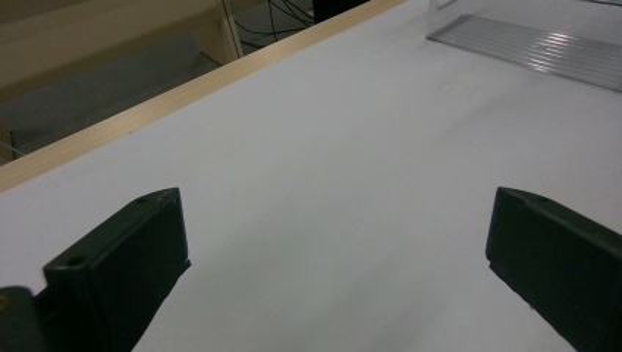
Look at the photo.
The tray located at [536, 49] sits 36.9 cm from the camera.
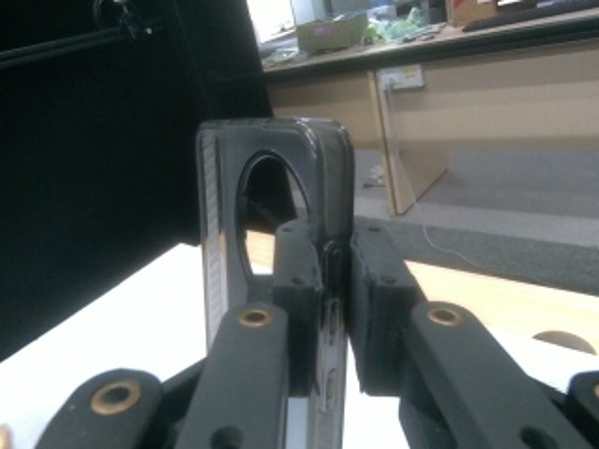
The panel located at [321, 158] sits 9.5 cm from the camera.
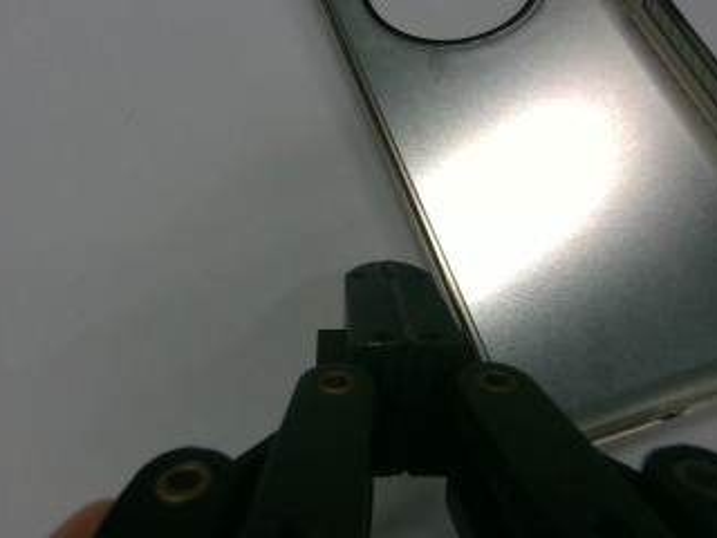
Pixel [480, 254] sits 10.9 cm from the camera.
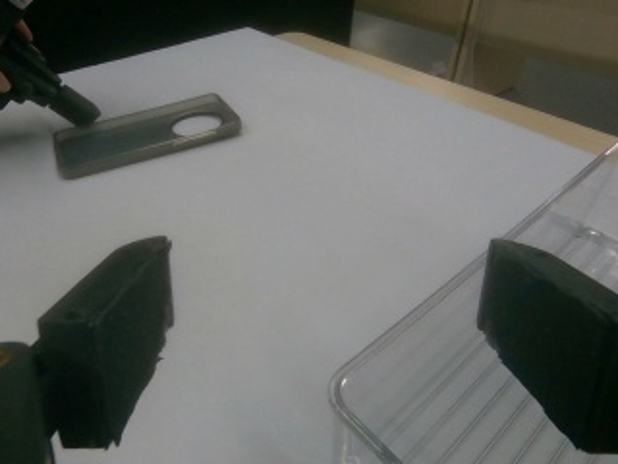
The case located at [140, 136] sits 38.8 cm from the camera.
